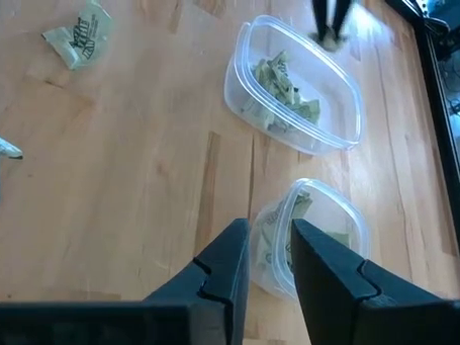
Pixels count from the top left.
lateral correction for the green packet at <78, 41> - Left by 12.7 centimeters
claw tip to the larger container at <325, 84> distance - 29.0 centimeters
the green packet at <78, 41> above/below tool axis (wrist cam) - Up by 6.5 centimeters
end effector to the green packet at <78, 41> axial - 14.8 centimeters
